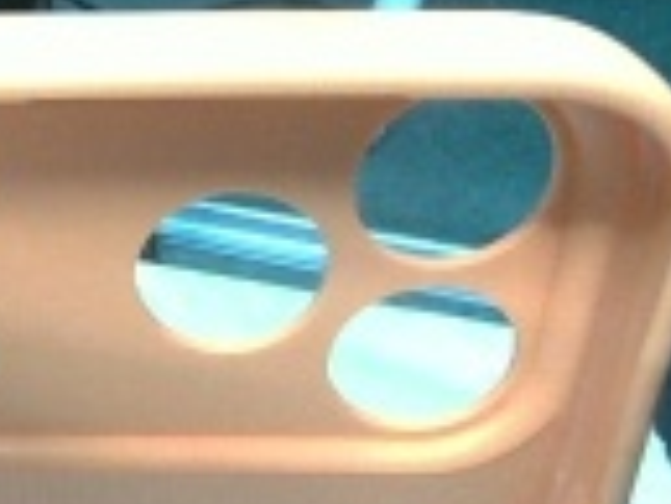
- the case at column 221, row 418 distance from viewpoint (millimetres): 100
- camera proximity point column 449, row 345 vs point column 527, row 132: point column 449, row 345
- camera-to-point column 215, row 387 distance (millimetres): 99
- measured depth of point column 205, row 397 (millimetres): 99
- point column 569, row 231 z-depth (millimetres): 98
- point column 7, row 407 depth (from camera) (millimetres): 96
- point column 247, row 148 depth (from camera) (millimetres): 89
